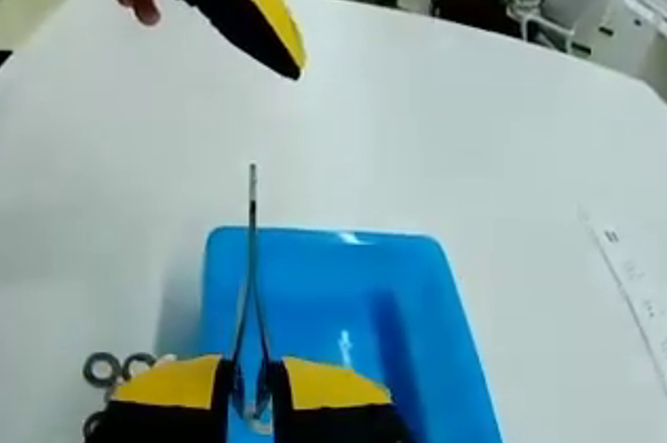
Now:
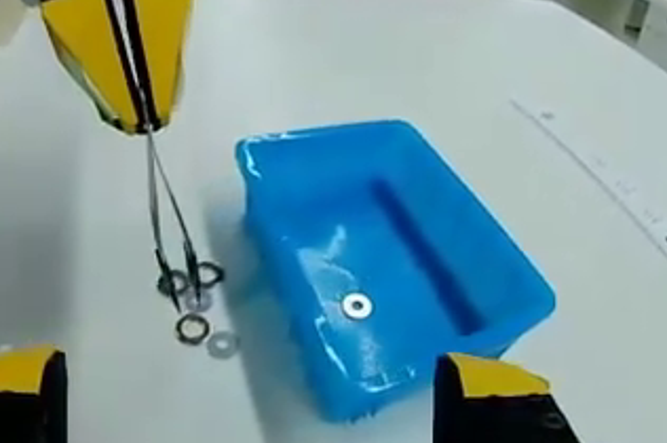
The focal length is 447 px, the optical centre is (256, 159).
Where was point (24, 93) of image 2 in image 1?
[36, 82]
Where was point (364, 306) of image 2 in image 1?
out of view
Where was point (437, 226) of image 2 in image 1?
[430, 384]
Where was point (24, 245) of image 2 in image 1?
out of view
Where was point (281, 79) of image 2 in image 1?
[320, 126]
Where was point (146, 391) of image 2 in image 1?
out of view
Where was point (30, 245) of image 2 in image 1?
out of view
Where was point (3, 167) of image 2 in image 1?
out of view
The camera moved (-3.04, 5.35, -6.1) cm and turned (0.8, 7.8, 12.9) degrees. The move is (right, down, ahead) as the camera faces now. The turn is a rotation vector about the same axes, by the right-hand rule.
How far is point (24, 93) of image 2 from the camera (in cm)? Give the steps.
Match in image 1: (36, 82)
Lens distortion: too large to triangulate
Depth by eye ≈ 41.3 cm
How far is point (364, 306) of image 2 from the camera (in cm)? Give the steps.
Match in image 1: out of view, so can't triangulate
Depth by eye ≈ 23.2 cm
